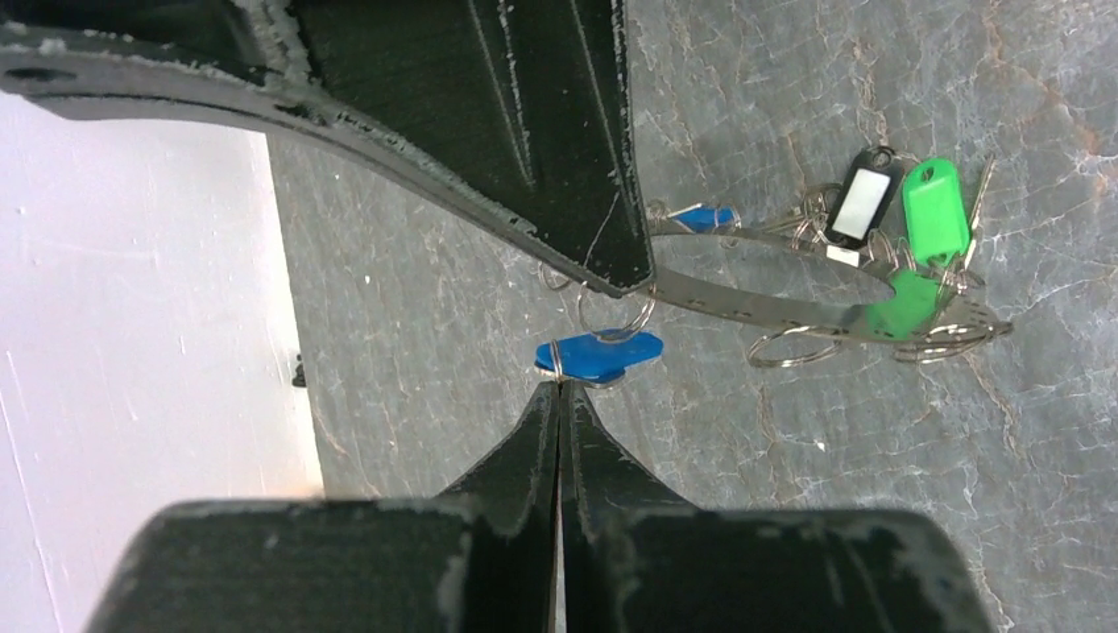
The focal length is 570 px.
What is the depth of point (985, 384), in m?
0.247
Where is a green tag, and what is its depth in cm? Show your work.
Position in the image: (938, 223)
Opposite edges: (925, 163), (944, 262)
Span in the image = √((944 - 925)² + (262 - 163)²) = 101 px
True span ≈ 4.2 cm
Depth = focal length × true span / span in the image = 570 × 4.2 / 101 = 23.7 cm
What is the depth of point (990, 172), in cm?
23.3
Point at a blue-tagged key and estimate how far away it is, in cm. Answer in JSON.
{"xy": [595, 361], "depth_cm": 15.7}
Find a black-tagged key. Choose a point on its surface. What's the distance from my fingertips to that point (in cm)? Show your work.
Where the fingertips would meet: pixel (560, 390), depth ≈ 14.9 cm
Black-tagged key: pixel (874, 174), depth ≈ 25.0 cm
Forward = object depth - fingertip depth = 25.0 - 14.9 = 10.1 cm
Right of the fingertips ≈ 13.7 cm
Down from the fingertips ≈ -8.2 cm
Distance = √(forward² + right² + down²) = √(10.1² + 13.7² + (-8.2)²) = 18.9 cm
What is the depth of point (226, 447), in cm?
59.6
